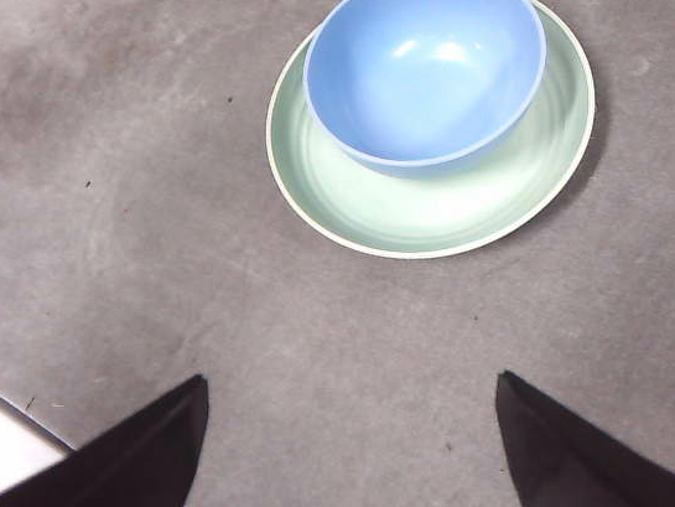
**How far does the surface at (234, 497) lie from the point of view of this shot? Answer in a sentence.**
In camera coordinates, the surface at (234, 497) has a depth of 31.2 cm.

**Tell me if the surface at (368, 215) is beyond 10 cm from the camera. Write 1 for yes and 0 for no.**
1

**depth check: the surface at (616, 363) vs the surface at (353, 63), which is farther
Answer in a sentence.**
For the surface at (616, 363) versus the surface at (353, 63), the deeper object is the surface at (353, 63).

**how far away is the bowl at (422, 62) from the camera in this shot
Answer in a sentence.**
From the lens, the bowl at (422, 62) is about 38.6 cm away.

